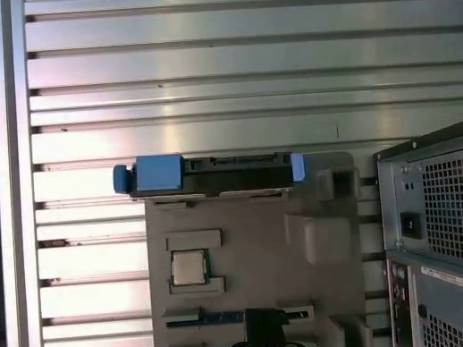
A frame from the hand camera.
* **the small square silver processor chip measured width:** 3.3 cm
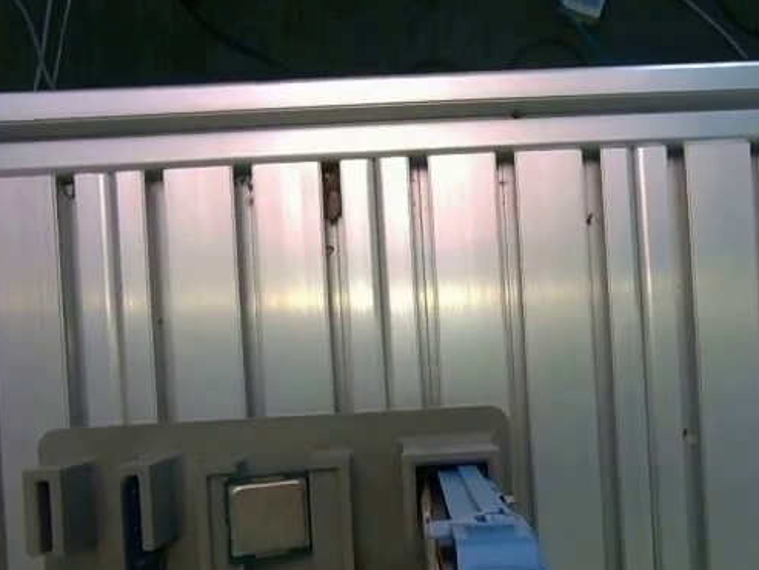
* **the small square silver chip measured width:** 3.3 cm
